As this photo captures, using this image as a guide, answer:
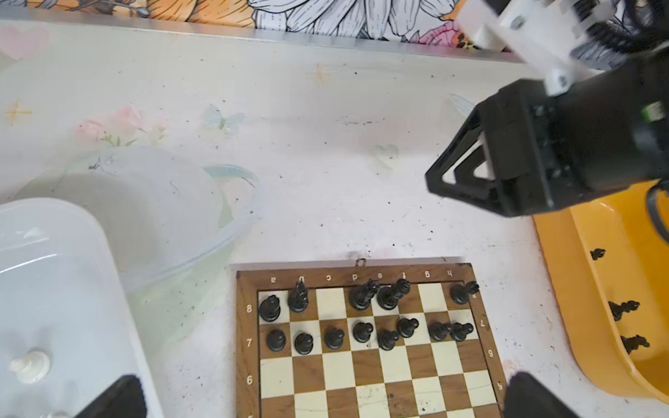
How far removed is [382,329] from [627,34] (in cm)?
26.1

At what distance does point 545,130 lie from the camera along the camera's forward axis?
7.62 inches

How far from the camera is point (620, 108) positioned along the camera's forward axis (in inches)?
6.77

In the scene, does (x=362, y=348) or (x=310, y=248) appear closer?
(x=362, y=348)

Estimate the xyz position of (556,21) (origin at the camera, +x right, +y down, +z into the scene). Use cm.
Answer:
(12.6, -10.0, 20.8)

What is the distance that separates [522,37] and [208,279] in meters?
0.29

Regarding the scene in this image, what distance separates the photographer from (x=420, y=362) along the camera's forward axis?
1.103 feet

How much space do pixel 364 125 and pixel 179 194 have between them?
0.760ft

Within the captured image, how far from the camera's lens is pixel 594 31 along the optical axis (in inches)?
7.69

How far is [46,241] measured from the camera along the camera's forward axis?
0.29 metres

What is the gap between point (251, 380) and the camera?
0.966 ft

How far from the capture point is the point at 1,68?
367 mm

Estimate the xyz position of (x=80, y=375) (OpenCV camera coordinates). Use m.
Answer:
(-0.186, 0.114, 0.277)

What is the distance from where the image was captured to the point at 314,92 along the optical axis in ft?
1.52

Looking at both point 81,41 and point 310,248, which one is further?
point 81,41

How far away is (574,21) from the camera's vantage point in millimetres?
202

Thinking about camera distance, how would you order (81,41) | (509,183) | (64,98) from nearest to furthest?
(509,183) → (64,98) → (81,41)

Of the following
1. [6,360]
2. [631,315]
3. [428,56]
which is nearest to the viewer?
[6,360]

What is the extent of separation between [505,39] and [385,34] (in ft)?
1.25

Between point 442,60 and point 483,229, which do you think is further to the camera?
point 442,60

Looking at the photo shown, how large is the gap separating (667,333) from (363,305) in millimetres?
371

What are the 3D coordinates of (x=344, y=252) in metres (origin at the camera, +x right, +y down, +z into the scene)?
(0.009, 0.040, 0.380)

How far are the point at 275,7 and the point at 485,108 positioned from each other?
1.268 feet
